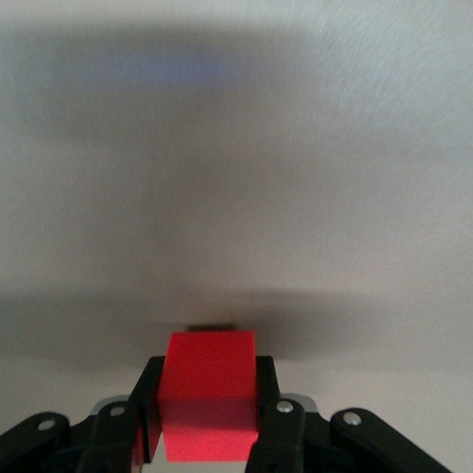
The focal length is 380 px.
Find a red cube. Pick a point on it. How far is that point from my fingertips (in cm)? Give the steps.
Where the fingertips would meet: pixel (210, 376), depth ≈ 16.4 cm
Red cube: pixel (208, 410), depth ≈ 13.1 cm
Forward = object depth − fingertip depth = 13.1 − 16.4 = -3.3 cm
Right of the fingertips ≈ 0.1 cm
Down from the fingertips ≈ 0.0 cm
Total distance = √(forward² + right² + down²) = √((-3.3)² + 0.1² + 0.0²) = 3.3 cm
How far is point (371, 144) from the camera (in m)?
0.13
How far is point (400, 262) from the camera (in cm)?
14.9
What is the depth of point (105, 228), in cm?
14.5
